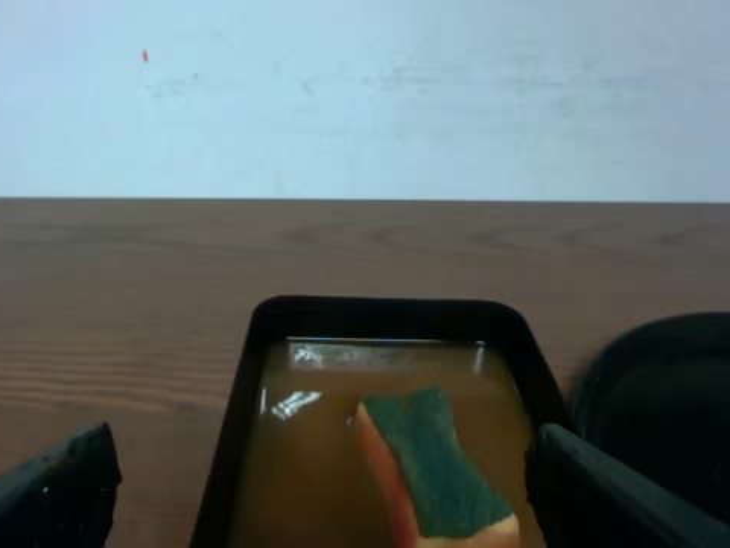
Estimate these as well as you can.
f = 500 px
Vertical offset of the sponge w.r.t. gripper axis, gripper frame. 0.123 m down
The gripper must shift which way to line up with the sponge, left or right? right
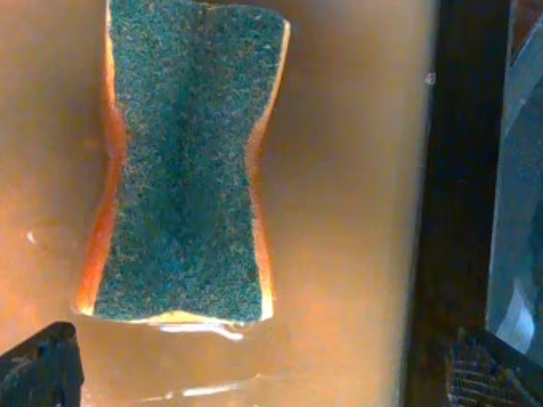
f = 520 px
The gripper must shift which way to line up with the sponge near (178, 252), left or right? left
